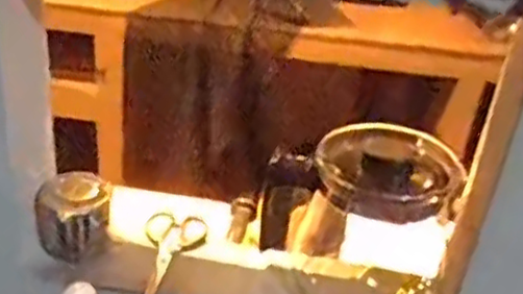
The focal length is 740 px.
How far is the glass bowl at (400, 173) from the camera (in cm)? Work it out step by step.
Edges: (314, 154), (465, 184)
Actual size ~ 13.9 cm
Size in the image = sqrt((465 - 314)**2 + (184 - 154)**2) = 154 px
Depth = focal length * actual size / size in the image = 740 * 13.9 / 154 = 66.8 cm
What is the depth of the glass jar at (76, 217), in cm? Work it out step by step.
Edges: (74, 171), (74, 264)
Actual size ~ 9.2 cm
Size in the image = 264 - 171 = 93 px
Depth = focal length * actual size / size in the image = 740 * 9.2 / 93 = 73.2 cm
